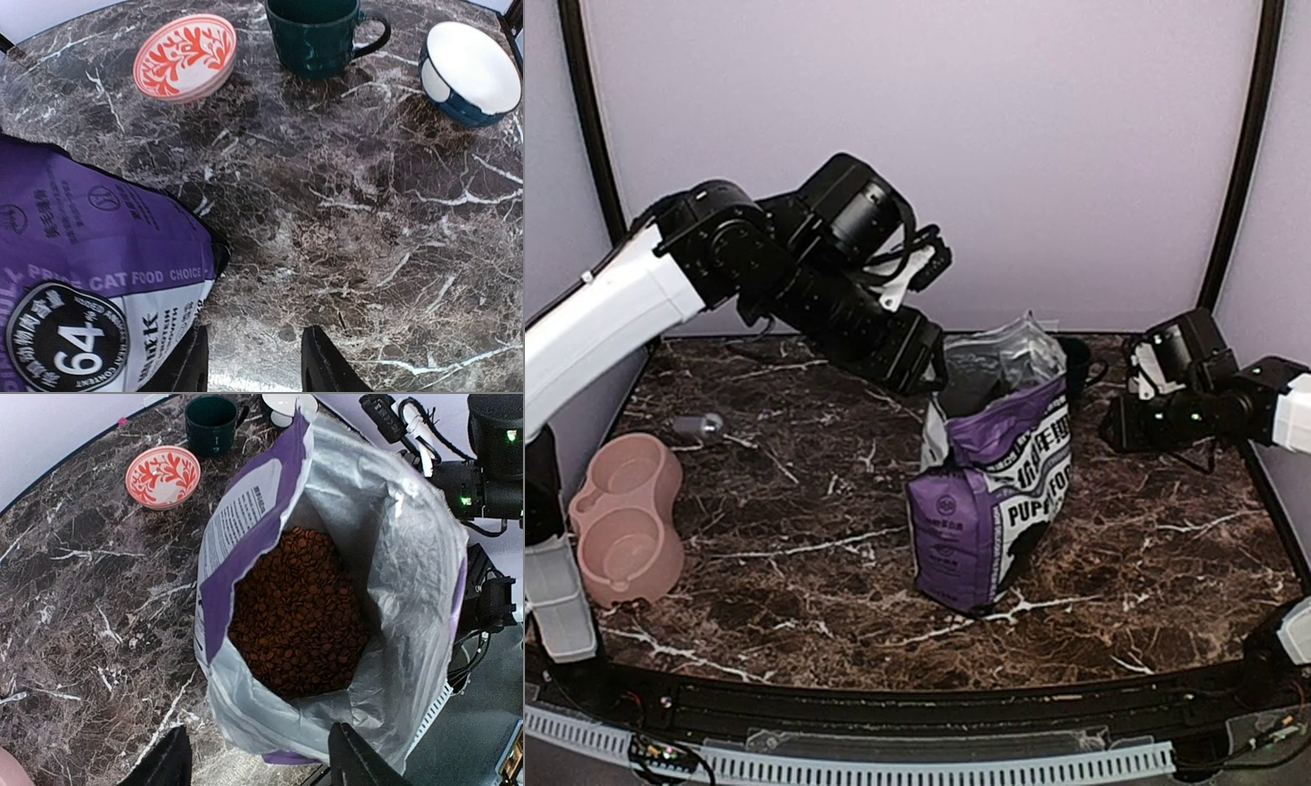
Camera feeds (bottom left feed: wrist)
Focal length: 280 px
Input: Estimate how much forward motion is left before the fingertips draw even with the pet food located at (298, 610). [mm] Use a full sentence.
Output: The fingertips would come level with the pet food located at (298, 610) after a forward move of 167 mm.
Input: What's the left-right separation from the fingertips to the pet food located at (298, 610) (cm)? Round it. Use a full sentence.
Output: I need to move sideways to line up with the pet food located at (298, 610), and the move is 4 cm to the right.
